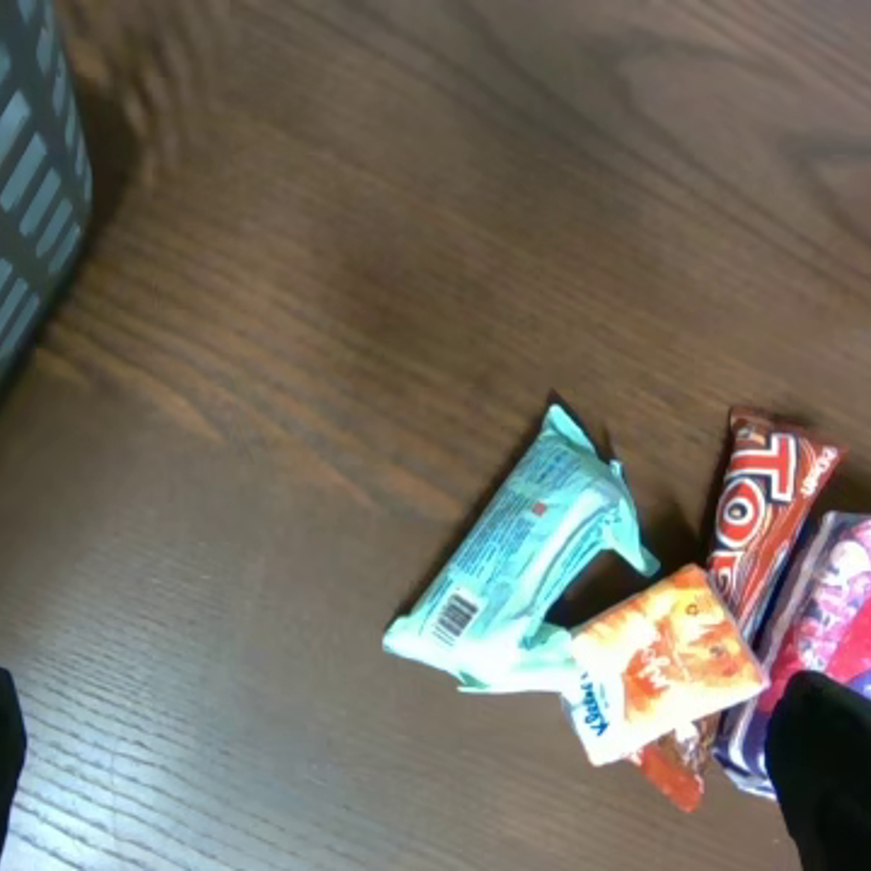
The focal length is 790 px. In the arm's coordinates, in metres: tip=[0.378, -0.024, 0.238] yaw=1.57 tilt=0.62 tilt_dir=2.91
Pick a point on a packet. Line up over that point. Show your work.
Packet: pixel (560, 516)
Where the gripper would land: (290, 596)
Gap right in the image ≈ 0.104 m
Gap up in the image ≈ 0.035 m
Image right, in the arm's axes = (cos(yaw), sin(yaw)) = (cos(1.57), sin(1.57)) = (0.001, 1.000)
Image up, in the arm's axes = (-sin(yaw), cos(yaw)) = (-1.000, 0.001)
Move = gap right × image right + gap up × image up = 0.104 × (0.001, 1.000) + 0.035 × (-1.000, 0.001) = (-0.035, 0.104) m
New position = tip + move = (0.378, -0.024) + (-0.035, 0.104) = (0.343, 0.080) m
Length of the move = √((-0.035)² + 0.104²) = 0.110 m
Lined up to begin with (within 0.02 m)? 0.110 ≥ 0.02, so no
